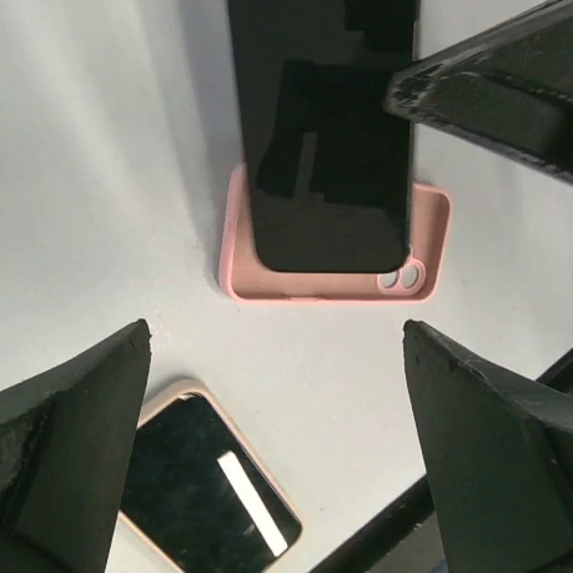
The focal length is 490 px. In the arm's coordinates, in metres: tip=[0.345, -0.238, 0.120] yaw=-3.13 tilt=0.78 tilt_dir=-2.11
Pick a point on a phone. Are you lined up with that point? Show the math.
Phone: at (200, 498)
Spot straight below the gripper: (176, 266)
Error right in the image ≈ 0.003 m
Error up in the image ≈ -0.133 m
Image right, in the arm's axes = (cos(yaw), sin(yaw)) = (cos(-3.13), sin(-3.13)) = (-1.000, -0.012)
Image up, in the arm's axes = (-sin(yaw), cos(yaw)) = (0.012, -1.000)
Move = error right * image right + error up * image up = 0.003 * (-1.000, -0.012) + (-0.133) * (0.012, -1.000) = (-0.005, 0.133) m
Goal = tip + move = (0.345, -0.238) + (-0.005, 0.133) = (0.340, -0.105) m
Length of the move = sqrt((-0.005)^2 + 0.133^2) = 0.133 m
Lined up (within 0.02 m)? 0.133 >= 0.02, so no
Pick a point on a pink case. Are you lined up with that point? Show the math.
Pink case: at (245, 279)
Spot straight below the gripper: (176, 266)
Error right in the image ≈ 0.037 m
Error up in the image ≈ -0.009 m
Image right, in the arm's axes = (cos(yaw), sin(yaw)) = (cos(-3.13), sin(-3.13)) = (-1.000, -0.012)
Image up, in the arm's axes = (-sin(yaw), cos(yaw)) = (0.012, -1.000)
Move = error right * image right + error up * image up = 0.037 * (-1.000, -0.012) + (-0.009) * (0.012, -1.000) = (-0.037, 0.009) m
Goal = tip + move = (0.345, -0.238) + (-0.037, 0.009) = (0.308, -0.229) m
Length of the move = sqrt((-0.037)^2 + 0.009^2) = 0.038 m
Lined up (within 0.02 m)? 0.038 >= 0.02, so no
